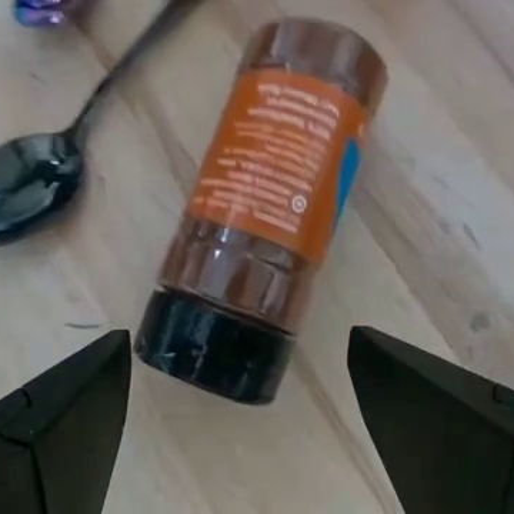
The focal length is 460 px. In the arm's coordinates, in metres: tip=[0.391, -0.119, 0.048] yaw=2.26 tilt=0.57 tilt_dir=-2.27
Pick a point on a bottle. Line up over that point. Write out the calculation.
Bottle: at (249, 249)
Spot straight below the gripper: (237, 343)
Offset right in the picture ≈ 0.004 m
Offset up in the picture ≈ 0.024 m
Picture right, in the arm's axes = (cos(yaw), sin(yaw)) = (cos(2.26), sin(2.26)) = (-0.636, 0.772)
Picture up, in the arm's axes = (-sin(yaw), cos(yaw)) = (-0.772, -0.636)
Move = offset right · picture right + offset up · picture up = 0.004 · (-0.636, 0.772) + 0.024 · (-0.772, -0.636) = (-0.021, -0.012) m
Target = tip + move = (0.391, -0.119) + (-0.021, -0.012) = (0.370, -0.131) m
Distance to move = √((-0.021)² + (-0.012)²) = 0.024 m
Lined up already (within 0.02 m)? 0.024 ≥ 0.02, so no
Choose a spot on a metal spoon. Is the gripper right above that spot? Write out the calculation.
Metal spoon: at (20, 184)
Spot straight below the gripper: (237, 343)
Offset right in the picture ≈ -0.071 m
Offset up in the picture ≈ 0.054 m
Picture right, in the arm's axes = (cos(yaw), sin(yaw)) = (cos(2.26), sin(2.26)) = (-0.636, 0.772)
Picture up, in the arm's axes = (-sin(yaw), cos(yaw)) = (-0.772, -0.636)
Move = offset right · picture right + offset up · picture up = -0.071 · (-0.636, 0.772) + 0.054 · (-0.772, -0.636) = (0.003, -0.089) m
Target = tip + move = (0.391, -0.119) + (0.003, -0.089) = (0.394, -0.208) m
Distance to move = √(0.003² + (-0.089)²) = 0.089 m
Lined up (within 0.02 m)? 0.089 ≥ 0.02, so no
